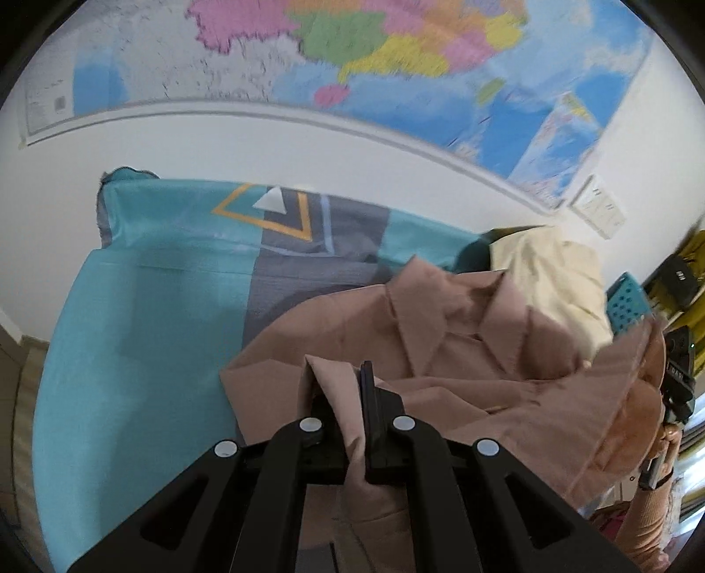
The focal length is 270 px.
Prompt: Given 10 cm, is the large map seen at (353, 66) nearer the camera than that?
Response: No.

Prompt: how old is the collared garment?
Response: Can't tell its age from a photo.

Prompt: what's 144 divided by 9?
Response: 144 divided by 9 is 16.

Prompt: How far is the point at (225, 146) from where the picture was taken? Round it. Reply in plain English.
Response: Its depth is about 26 cm.

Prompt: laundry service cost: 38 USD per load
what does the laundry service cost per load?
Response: It costs 38 USD per load.

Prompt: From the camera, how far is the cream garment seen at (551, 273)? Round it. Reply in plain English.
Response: Looks like 35 cm.

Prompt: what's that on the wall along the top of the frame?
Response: a colourful map

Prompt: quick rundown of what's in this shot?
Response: A black gripper over a dusty-pink collared garment on teal and grey patterned fabric, with a colourful map on the wall behind and someone's hand holding a black device at the right.

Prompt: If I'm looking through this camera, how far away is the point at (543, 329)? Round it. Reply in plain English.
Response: Somewhere near 29 cm.

